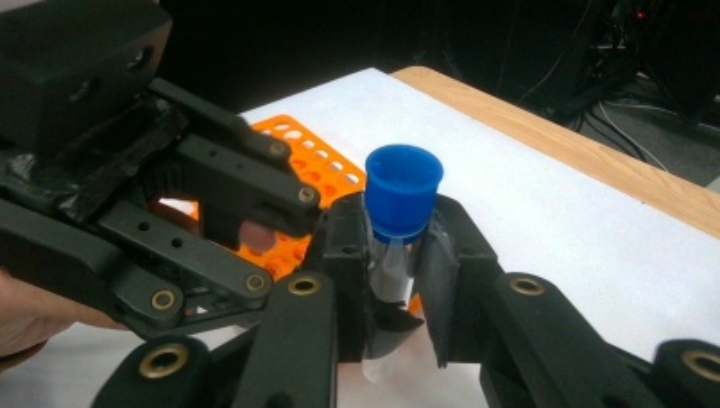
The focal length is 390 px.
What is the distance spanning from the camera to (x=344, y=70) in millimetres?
1425

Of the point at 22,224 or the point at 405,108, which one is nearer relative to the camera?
the point at 22,224

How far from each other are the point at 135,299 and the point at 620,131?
1869mm

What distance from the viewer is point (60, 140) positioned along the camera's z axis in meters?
0.097

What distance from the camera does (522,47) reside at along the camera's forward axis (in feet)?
4.534

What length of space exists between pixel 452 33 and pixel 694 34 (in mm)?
849

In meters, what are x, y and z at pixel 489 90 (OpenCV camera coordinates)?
(0.508, -0.446, 1.531)

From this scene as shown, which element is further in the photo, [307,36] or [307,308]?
[307,36]

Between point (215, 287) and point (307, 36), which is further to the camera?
point (307, 36)

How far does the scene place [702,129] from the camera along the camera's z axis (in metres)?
1.553

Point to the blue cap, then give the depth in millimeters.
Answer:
(403, 188), 68 millimeters

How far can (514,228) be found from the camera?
337 millimetres

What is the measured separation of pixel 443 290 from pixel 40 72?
9.1 cm

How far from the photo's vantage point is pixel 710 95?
1.288 m

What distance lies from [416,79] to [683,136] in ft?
4.898

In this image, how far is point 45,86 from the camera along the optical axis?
0.251 ft

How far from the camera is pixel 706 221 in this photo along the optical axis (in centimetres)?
36.3

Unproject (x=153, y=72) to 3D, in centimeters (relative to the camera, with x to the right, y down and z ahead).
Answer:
(-6.2, -4.0, 11.6)
